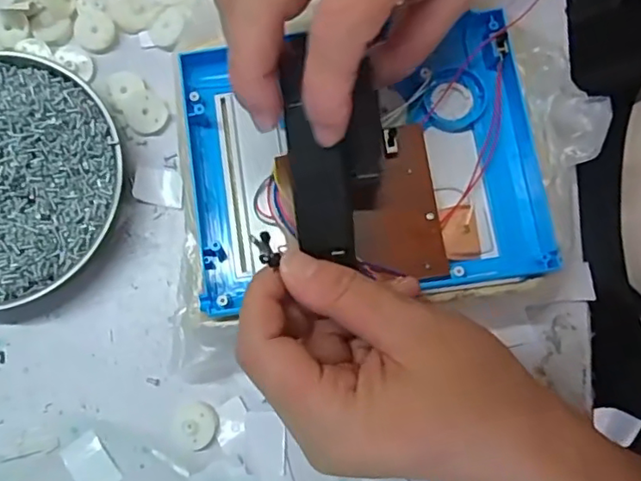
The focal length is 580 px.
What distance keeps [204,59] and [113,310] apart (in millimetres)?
138

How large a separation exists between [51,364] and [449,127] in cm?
23.8

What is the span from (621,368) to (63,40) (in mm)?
384

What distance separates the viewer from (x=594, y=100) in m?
0.290

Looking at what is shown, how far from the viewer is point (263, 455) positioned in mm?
286

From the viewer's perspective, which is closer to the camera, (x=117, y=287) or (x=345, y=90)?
(x=345, y=90)

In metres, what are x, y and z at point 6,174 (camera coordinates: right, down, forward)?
(-0.161, -0.034, 0.283)

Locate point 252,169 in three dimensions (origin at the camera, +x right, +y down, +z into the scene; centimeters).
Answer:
(-3.4, -3.6, 28.6)

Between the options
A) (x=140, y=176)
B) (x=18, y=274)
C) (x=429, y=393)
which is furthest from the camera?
(x=140, y=176)

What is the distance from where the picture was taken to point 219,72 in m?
0.289

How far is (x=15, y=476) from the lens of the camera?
0.917 feet

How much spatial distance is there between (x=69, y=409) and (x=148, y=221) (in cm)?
10.6

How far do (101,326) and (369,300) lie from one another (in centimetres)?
16.0

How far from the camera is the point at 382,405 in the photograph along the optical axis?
20.0 centimetres

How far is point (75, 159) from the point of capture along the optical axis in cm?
28.9

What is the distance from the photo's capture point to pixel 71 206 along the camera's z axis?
28.8cm

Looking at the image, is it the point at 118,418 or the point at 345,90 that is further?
the point at 118,418

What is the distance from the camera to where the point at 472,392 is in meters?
0.205

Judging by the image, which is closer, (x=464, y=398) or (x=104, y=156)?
(x=464, y=398)

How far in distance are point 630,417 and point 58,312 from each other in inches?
13.22

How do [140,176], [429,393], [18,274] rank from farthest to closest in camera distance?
1. [140,176]
2. [18,274]
3. [429,393]

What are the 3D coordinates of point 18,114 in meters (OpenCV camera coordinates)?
(-0.154, -0.065, 0.283)

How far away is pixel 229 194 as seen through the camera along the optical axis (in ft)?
0.932
